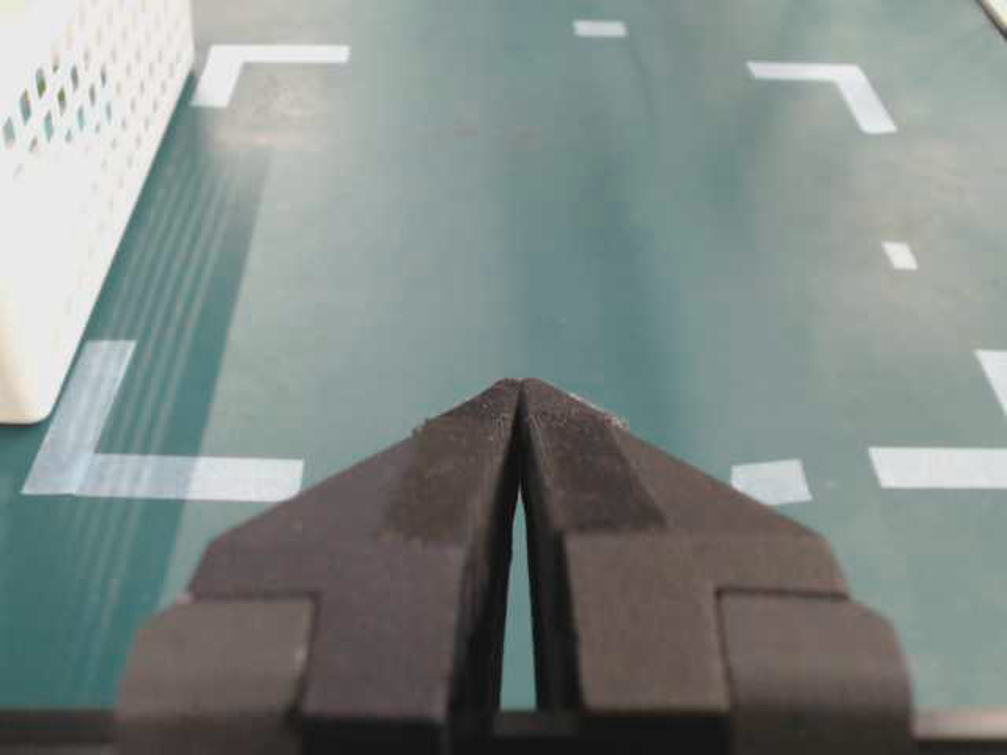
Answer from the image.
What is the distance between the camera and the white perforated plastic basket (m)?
0.366 meters
